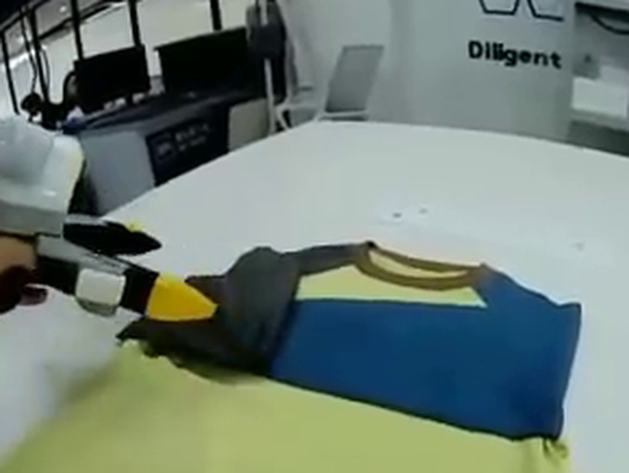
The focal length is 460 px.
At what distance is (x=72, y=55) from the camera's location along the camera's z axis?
4.439m

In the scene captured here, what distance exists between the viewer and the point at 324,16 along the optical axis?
2.390 m

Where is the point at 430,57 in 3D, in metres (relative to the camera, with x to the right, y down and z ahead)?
(0.662, -1.094, 2.528)

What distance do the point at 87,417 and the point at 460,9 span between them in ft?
8.889

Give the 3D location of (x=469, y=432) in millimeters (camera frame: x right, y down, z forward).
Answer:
(95, 116, 247)

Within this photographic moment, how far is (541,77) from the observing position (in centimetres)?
226.4

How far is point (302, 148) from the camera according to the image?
959mm

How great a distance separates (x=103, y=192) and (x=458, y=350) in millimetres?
2364

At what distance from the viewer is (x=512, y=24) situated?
2.234 meters

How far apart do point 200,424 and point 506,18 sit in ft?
8.741

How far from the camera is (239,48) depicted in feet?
9.853

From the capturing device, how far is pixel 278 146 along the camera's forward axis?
99.5 centimetres

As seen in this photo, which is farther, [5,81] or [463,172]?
[5,81]

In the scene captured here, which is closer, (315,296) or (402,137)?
(315,296)

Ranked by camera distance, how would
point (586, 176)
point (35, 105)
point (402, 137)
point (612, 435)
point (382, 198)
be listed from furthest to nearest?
point (35, 105) → point (402, 137) → point (586, 176) → point (382, 198) → point (612, 435)

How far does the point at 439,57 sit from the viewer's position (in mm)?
2506

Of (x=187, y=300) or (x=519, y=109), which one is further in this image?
(x=519, y=109)

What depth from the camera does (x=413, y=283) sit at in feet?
1.333

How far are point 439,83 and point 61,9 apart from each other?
437.3 centimetres

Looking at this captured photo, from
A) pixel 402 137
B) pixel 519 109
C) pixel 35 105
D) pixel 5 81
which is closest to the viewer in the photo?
pixel 402 137

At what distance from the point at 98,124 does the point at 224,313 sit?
2276mm

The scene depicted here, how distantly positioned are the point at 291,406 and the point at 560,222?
432 millimetres

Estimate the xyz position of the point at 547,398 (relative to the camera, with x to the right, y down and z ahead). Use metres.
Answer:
(0.150, 0.097, 0.252)
